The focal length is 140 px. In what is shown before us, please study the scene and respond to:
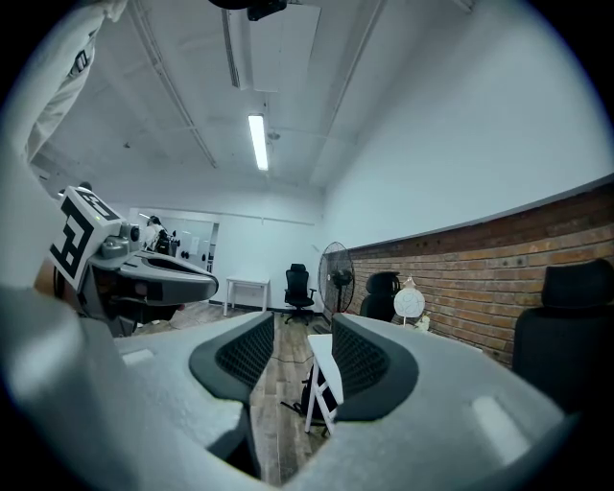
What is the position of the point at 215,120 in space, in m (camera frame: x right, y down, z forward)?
(-1.419, -1.932, 1.667)

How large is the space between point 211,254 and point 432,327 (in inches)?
152.66

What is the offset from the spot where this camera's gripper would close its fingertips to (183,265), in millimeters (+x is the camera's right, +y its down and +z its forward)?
(-141, -27, 40)

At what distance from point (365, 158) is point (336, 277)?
1.482 metres

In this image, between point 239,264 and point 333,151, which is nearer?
point 333,151

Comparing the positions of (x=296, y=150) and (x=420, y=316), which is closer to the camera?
(x=420, y=316)

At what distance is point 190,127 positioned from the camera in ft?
5.515

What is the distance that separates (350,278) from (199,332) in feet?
5.251

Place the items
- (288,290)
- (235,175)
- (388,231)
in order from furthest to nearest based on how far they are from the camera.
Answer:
(235,175), (288,290), (388,231)

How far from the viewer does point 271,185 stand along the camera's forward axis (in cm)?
334.9

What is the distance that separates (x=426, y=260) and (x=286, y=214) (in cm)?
288.7

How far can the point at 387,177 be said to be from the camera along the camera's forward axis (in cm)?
120.9

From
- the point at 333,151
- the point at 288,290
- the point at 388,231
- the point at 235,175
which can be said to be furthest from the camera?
the point at 235,175

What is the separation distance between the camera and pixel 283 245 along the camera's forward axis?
10.659 ft

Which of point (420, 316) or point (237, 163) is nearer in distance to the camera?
point (420, 316)

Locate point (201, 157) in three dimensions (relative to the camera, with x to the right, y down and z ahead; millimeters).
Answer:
(-2510, -2075, 2800)

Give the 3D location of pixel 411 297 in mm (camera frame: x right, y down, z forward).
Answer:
(419, 216, 495)

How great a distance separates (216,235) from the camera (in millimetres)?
3120

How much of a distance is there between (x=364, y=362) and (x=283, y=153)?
307.7 centimetres

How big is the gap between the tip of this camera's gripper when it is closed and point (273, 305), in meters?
3.269

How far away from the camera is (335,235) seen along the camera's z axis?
2497 millimetres

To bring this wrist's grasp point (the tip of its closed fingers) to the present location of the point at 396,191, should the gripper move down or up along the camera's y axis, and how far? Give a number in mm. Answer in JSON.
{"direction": "up", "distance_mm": 497}

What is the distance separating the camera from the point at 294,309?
3095 millimetres

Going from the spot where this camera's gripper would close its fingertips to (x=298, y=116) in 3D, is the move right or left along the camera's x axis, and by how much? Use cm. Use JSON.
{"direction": "left", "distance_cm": 9.6}

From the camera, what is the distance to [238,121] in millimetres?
1750

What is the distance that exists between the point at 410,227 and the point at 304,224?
8.446ft

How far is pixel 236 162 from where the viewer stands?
2.942m
